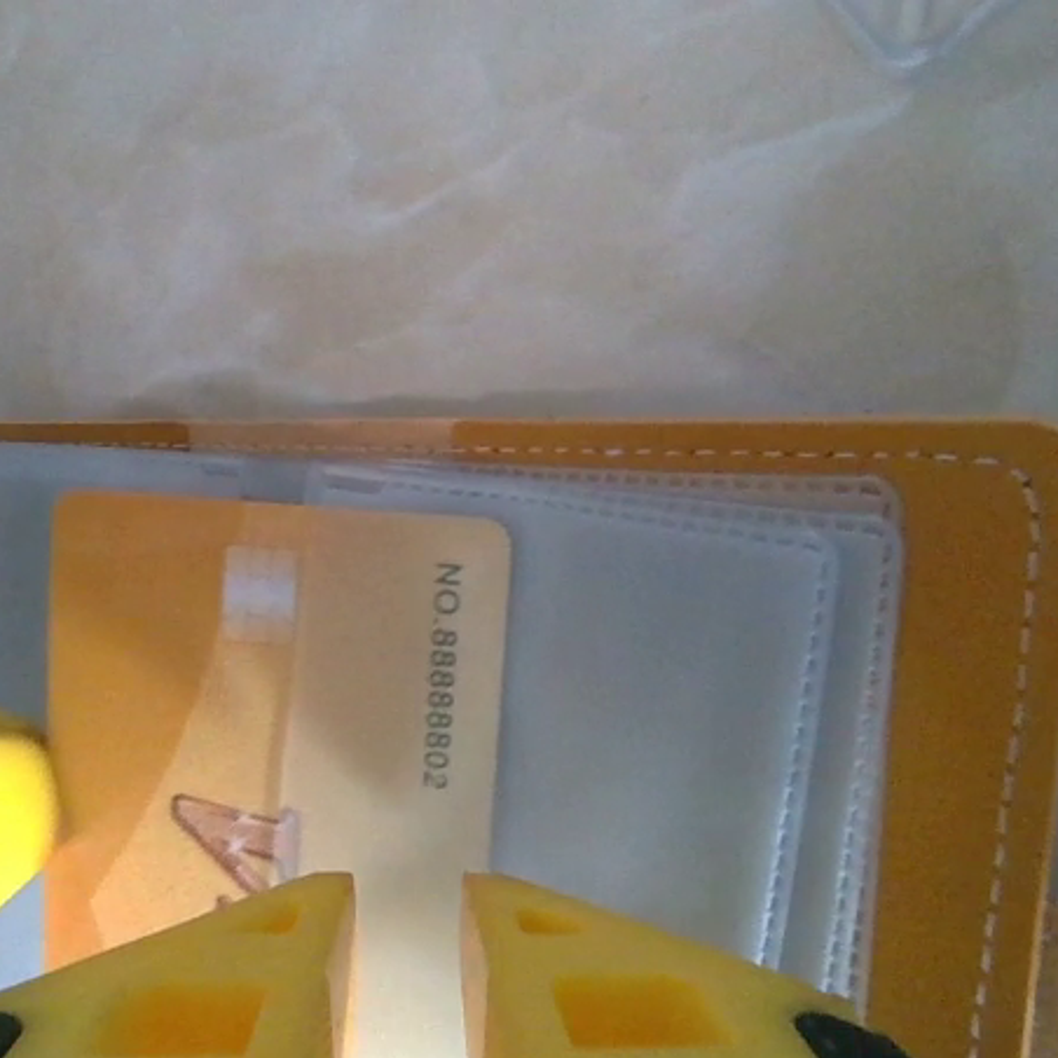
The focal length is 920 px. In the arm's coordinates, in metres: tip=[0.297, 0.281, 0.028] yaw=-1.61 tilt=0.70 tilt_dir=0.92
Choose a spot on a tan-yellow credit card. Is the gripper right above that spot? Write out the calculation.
Tan-yellow credit card: pixel (289, 679)
Where the gripper would land: (458, 889)
Gap right in the image ≈ -0.021 m
Gap up in the image ≈ 0.021 m
Image right, in the arm's axes = (cos(yaw), sin(yaw)) = (cos(-1.61), sin(-1.61)) = (-0.039, -0.999)
Image up, in the arm's axes = (-sin(yaw), cos(yaw)) = (0.999, -0.039)
Move = gap right · image right + gap up · image up = -0.021 · (-0.039, -0.999) + 0.021 · (0.999, -0.039) = (0.022, 0.020) m
New position = tip + move = (0.297, 0.281) + (0.022, 0.020) = (0.319, 0.301) m
Distance to move = √(0.022² + 0.020²) = 0.030 m
Lined up (within 0.02 m)? 0.030 ≥ 0.02, so no
